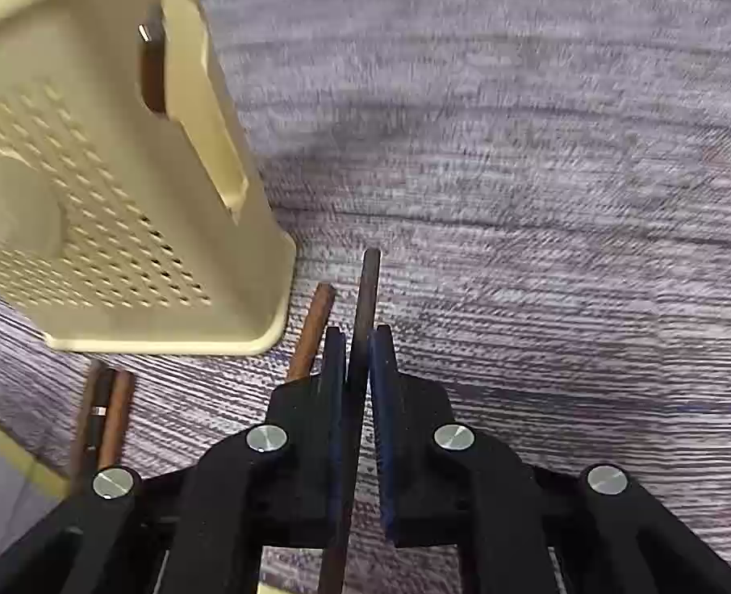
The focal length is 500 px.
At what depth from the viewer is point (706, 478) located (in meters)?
0.130

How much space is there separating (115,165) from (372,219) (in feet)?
0.429

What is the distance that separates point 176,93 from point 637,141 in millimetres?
215

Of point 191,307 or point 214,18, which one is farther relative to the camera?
point 214,18

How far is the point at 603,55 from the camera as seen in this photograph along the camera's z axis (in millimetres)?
261

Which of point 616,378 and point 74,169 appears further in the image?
point 616,378

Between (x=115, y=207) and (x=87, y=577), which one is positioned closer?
(x=87, y=577)

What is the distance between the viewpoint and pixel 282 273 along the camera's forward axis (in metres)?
0.207

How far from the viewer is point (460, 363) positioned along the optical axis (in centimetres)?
17.7

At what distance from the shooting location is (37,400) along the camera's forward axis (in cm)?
19.9

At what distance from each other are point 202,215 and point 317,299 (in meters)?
0.071

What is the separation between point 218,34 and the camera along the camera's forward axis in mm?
385

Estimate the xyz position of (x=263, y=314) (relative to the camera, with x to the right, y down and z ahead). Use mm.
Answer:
(-39, 7, 191)

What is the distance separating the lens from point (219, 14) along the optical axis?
0.414 m

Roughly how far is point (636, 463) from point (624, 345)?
4.5 cm

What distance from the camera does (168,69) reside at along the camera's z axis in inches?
4.52

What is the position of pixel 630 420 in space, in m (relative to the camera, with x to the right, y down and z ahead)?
(0.090, 0.046, 0.150)

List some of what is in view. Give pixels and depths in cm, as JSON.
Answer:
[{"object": "holder", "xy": [56, 196], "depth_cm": 12.1}, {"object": "thin dark chopstick", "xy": [365, 291], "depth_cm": 14.0}, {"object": "tablecloth", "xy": [596, 220], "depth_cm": 19.8}]
